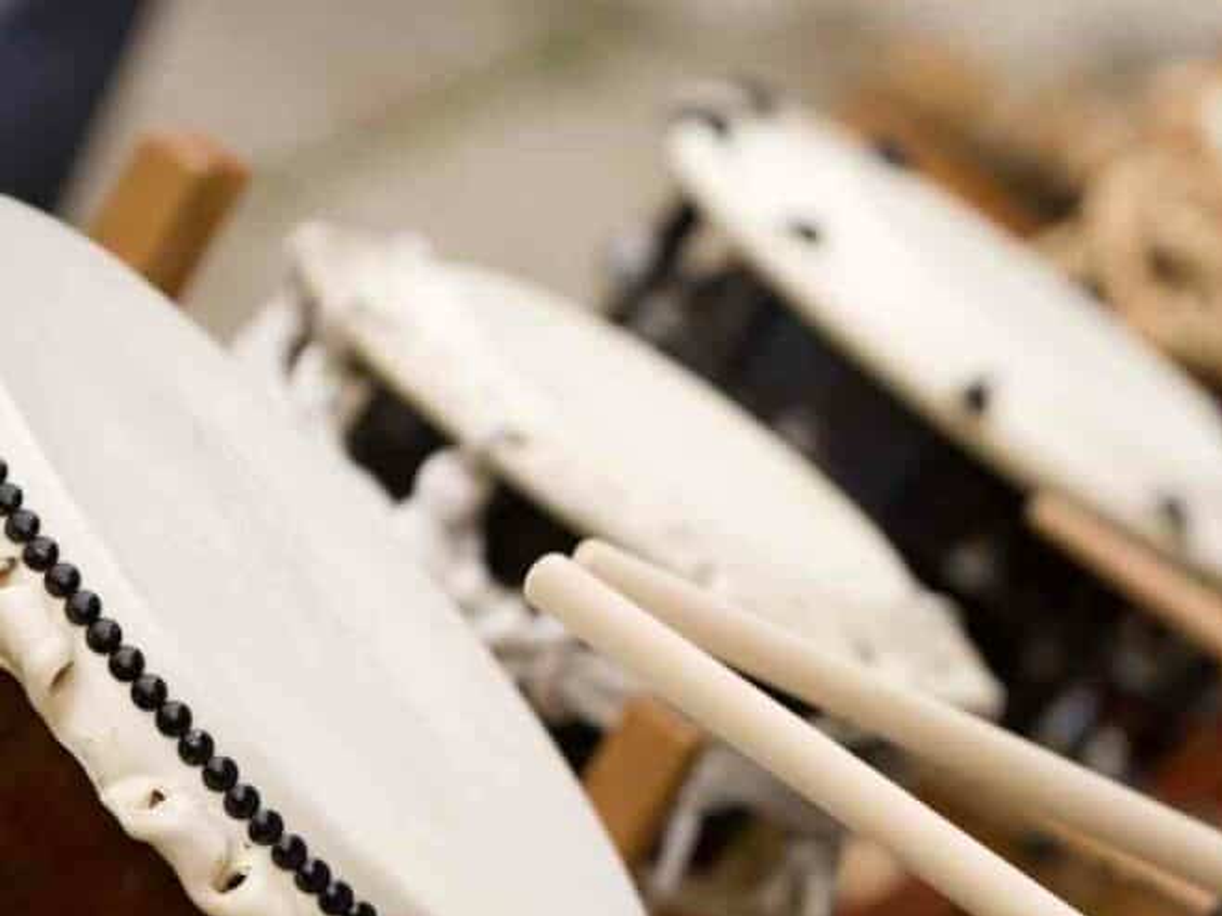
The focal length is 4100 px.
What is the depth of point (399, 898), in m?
1.46
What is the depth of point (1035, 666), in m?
2.12
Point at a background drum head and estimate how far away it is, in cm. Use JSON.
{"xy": [1002, 345], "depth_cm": 210.7}
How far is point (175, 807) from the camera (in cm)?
143.6
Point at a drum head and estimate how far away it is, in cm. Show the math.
Pixel: (635, 453)
Endpoints: (299, 236), (994, 687)
Apparent size = sqrt((994 - 299)^2 + (687 - 236)^2) = 829 px
Actual size ≈ 37.8 cm
Distance from the camera = focal length * actual size / apparent size = 4100 * 37.8 / 829 = 186.9 cm
